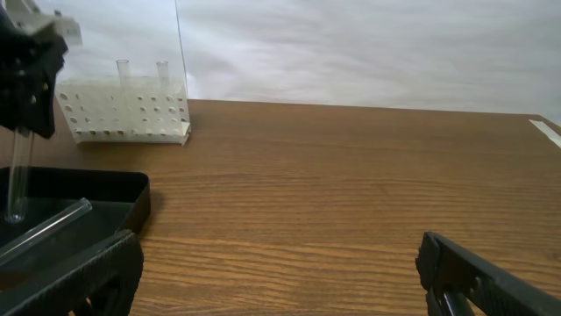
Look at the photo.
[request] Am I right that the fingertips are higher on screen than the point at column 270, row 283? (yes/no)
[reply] yes
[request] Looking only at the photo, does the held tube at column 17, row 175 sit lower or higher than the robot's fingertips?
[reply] higher
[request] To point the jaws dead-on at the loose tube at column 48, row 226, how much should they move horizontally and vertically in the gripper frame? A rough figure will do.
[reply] 254 mm to the left, 136 mm down
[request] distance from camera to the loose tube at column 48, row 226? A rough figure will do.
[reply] 310 mm
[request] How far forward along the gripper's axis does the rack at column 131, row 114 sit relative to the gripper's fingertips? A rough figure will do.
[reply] 342 mm
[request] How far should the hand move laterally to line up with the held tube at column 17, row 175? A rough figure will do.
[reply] 282 mm to the left
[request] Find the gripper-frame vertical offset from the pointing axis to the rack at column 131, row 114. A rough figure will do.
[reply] 72 mm down
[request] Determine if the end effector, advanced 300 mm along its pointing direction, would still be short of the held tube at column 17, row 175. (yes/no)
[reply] no
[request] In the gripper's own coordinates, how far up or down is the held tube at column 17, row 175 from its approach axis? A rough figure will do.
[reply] 84 mm down
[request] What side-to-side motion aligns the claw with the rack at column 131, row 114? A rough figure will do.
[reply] 233 mm to the left
